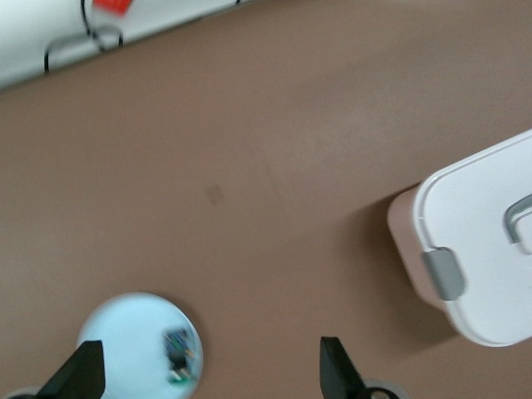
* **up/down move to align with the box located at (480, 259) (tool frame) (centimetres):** 3.0 down
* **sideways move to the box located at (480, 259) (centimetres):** 31.5 to the right
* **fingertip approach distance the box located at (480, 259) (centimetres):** 29.0
